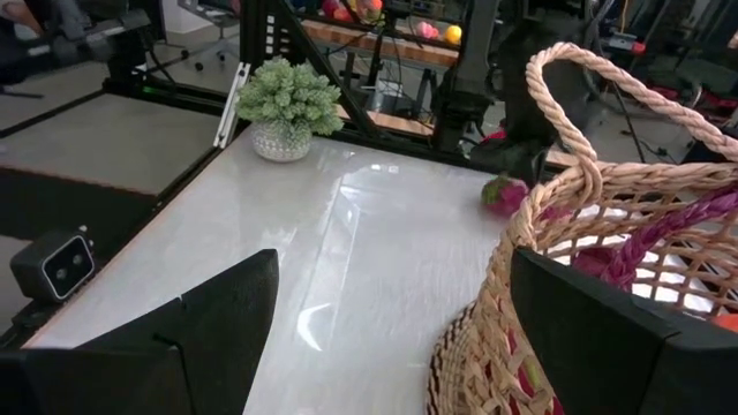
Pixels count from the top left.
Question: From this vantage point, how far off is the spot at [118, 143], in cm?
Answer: ~207.5 cm

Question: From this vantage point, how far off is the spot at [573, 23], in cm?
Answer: ~35.8 cm

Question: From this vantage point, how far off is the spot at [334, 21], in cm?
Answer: ~160.4 cm

